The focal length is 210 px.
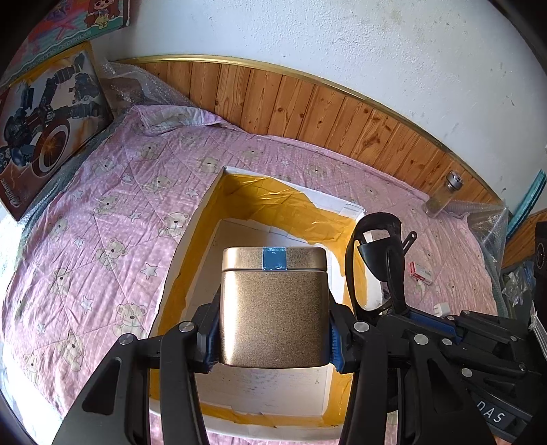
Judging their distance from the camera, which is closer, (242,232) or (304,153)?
(242,232)

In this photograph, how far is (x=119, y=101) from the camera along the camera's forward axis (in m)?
0.43

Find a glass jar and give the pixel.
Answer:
(444, 195)

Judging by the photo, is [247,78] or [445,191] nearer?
[247,78]

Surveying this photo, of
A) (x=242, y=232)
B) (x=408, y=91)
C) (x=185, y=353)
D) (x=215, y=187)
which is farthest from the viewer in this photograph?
(x=408, y=91)

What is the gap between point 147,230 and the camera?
325 mm

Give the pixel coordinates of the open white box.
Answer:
(191, 250)

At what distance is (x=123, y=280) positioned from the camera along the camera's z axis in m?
0.26

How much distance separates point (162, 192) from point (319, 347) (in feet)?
1.37

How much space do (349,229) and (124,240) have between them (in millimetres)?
389

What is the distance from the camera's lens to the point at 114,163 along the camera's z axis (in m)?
0.38

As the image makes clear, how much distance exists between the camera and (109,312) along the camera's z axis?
0.23 meters

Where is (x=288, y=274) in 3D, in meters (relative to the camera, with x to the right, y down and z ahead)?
(0.006, 0.017, 0.086)

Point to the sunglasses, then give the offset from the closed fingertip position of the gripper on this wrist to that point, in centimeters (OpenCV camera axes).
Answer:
[379, 260], offset (6.7, -1.7, -1.1)

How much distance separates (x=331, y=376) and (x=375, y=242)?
0.24 meters

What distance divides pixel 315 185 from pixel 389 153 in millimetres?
318

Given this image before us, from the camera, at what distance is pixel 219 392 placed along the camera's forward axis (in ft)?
0.68

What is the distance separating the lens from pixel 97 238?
0.29m

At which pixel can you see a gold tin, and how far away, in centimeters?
[274,305], 8.1 centimeters

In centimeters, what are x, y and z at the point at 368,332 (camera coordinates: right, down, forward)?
(3.8, 4.0, 7.1)

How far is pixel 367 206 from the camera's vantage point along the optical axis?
1.698 ft
